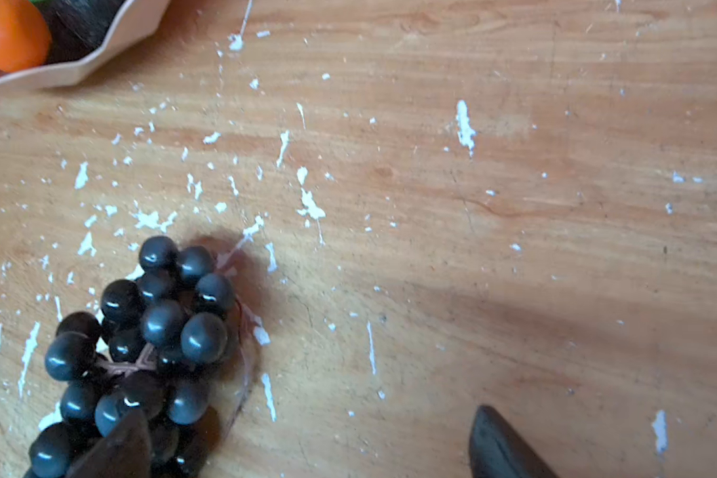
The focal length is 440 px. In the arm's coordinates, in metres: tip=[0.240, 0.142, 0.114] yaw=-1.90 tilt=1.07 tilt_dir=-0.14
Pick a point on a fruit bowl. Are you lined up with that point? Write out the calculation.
Fruit bowl: at (135, 22)
Going straight down, the gripper lands at: (399, 457)
Gap right in the image ≈ -0.141 m
Gap up in the image ≈ 0.232 m
Image right, in the arm's axes = (cos(yaw), sin(yaw)) = (cos(-1.90), sin(-1.90)) = (-0.323, -0.946)
Image up, in the arm's axes = (-sin(yaw), cos(yaw)) = (0.946, -0.323)
Move = gap right × image right + gap up × image up = -0.141 × (-0.323, -0.946) + 0.232 × (0.946, -0.323) = (0.265, 0.058) m
Target = tip + move = (0.240, 0.142) + (0.265, 0.058) = (0.505, 0.200) m
Distance to move = √(0.265² + 0.058²) = 0.271 m
Lined up (within 0.02 m)? 0.271 ≥ 0.02, so no
